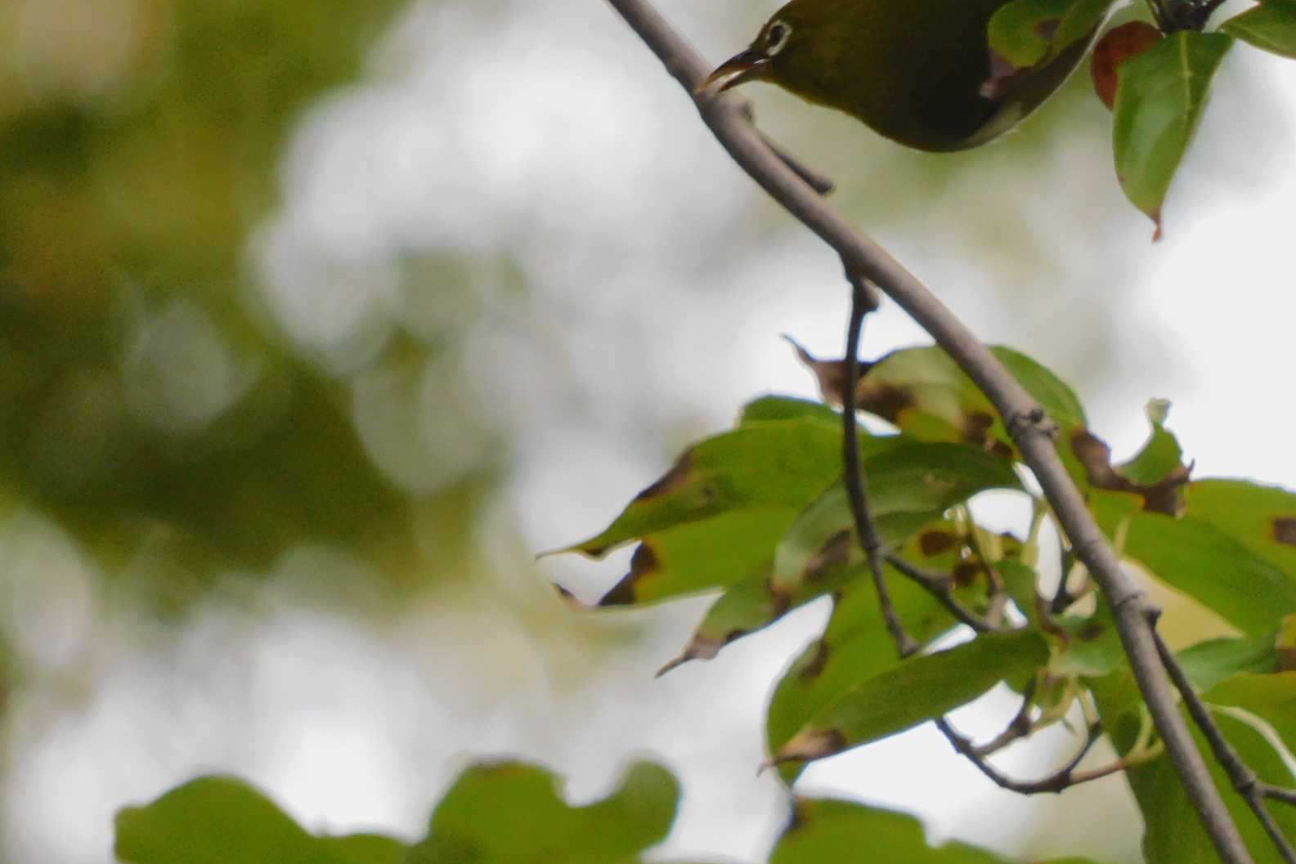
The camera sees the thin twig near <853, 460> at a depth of 0.40 metres.
